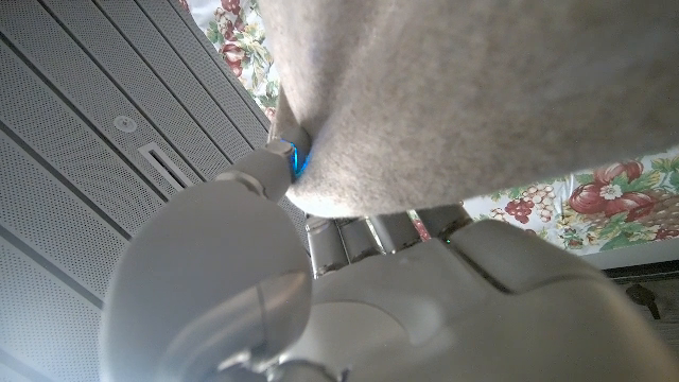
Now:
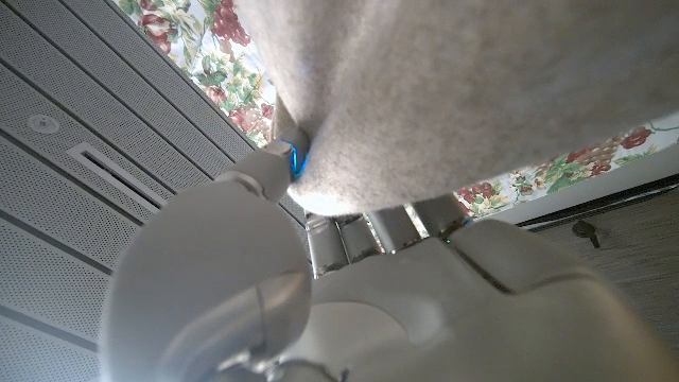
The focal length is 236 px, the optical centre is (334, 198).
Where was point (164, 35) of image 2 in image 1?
[239, 61]
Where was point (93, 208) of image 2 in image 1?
[151, 200]
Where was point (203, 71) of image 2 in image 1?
[265, 94]
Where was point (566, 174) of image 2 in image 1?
[624, 233]
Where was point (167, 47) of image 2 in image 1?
[239, 71]
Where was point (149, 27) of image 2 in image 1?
[227, 54]
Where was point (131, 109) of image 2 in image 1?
[193, 118]
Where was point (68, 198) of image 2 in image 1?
[132, 189]
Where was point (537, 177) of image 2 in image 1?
[589, 232]
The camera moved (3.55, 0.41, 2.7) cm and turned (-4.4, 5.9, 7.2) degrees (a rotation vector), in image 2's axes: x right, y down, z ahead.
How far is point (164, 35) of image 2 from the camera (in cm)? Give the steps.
Same point in image 1: (239, 61)
Lens distortion: small, but non-square pixels can throw off triangulation
Depth ≈ 59.2 cm
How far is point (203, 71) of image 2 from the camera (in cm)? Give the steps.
Same point in image 1: (265, 94)
Lens distortion: small, but non-square pixels can throw off triangulation
Depth ≈ 62.9 cm
